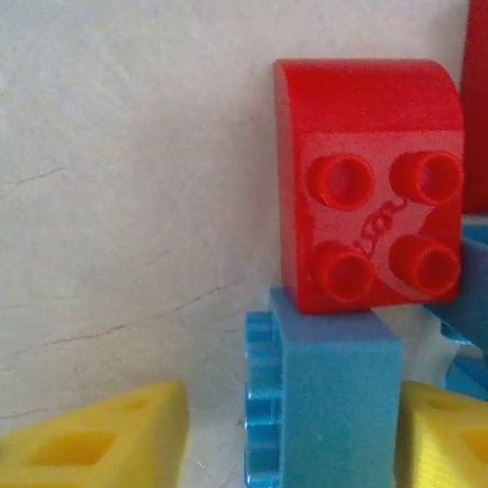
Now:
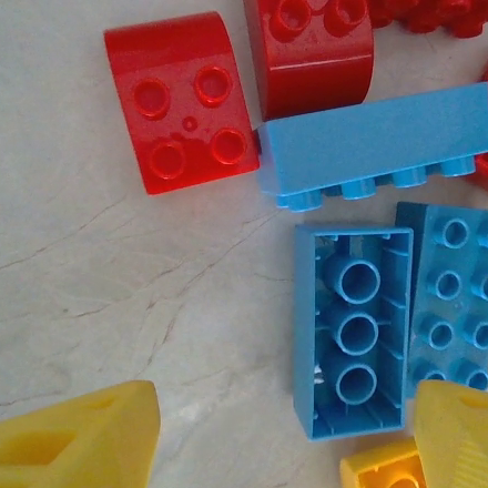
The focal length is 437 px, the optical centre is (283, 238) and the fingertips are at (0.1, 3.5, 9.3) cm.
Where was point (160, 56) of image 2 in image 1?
[364, 117]
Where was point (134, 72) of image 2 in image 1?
[324, 135]
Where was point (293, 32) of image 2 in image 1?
out of view
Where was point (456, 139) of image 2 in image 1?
out of view
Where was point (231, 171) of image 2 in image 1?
[424, 298]
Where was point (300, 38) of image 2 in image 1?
out of view
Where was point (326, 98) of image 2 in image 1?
out of view
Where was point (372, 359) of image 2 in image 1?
out of view
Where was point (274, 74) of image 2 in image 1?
out of view
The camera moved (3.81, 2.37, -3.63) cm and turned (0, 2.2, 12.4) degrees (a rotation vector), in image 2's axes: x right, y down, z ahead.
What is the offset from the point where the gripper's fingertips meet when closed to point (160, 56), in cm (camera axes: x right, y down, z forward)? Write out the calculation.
Same point in image 1: (364, 117)
Lens distortion: small
With the camera's turn undone = (364, 117) rotated by (0, -2.2, -12.4) degrees = (319, 105)
Disparity in x = 319 - 160 = 159 px
Pixels from centre = 319 - 283 = 36 px
Depth = (focal length * move right - pixels from centre * move ahead) / disparity = (437 * 3.81 - 36 * (-3.63)) / 159 = (1664.97 - (-130.68)) / 159 = 1795.65 / 159 = 11.3 cm
Right of the camera = (x - centre x) * depth / focal length = (160 - 283) * 11.3 / 437 = -3.2 cm
Down from the camera = (y - centre y) * depth / focal length = (56 - 238) * 11.3 / 437 = -4.7 cm
From the fingertips = (right, down, depth) - fingertips = (-3.2, -4.7, 11.3) - (0.1, 3.5, 9.3) = (-3.3, -8.2, 2.0) cm
If I closed now, would that point be between the fingertips? no
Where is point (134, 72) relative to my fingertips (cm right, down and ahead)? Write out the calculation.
Same point in image 1: (324, 135)
Lens distortion: small
With the camera's turn undone = (324, 135) rotated by (0, -2.2, -12.4) degrees = (284, 131)
Disparity in x = 284 - 134 = 150 px
Pixels from centre = 284 - 283 = 1 px
Depth = (focal length * move right - pixels from centre * move ahead) / disparity = (437 * 3.81 - 1 * (-3.63)) / 150 = (1664.97 - (-3.63)) / 150 = 1668.6 / 150 = 11.1 cm
Right of the camera = (x - centre x) * depth / focal length = (134 - 283) * 11.1 / 437 = -3.8 cm
Down from the camera = (y - centre y) * depth / focal length = (72 - 238) * 11.1 / 437 = -4.2 cm
From the fingertips = (right, down, depth) - fingertips = (-3.8, -4.2, 11.1) - (0.1, 3.5, 9.3) = (-3.9, -7.7, 1.8) cm
If I closed now, would that point be between the fingertips? no
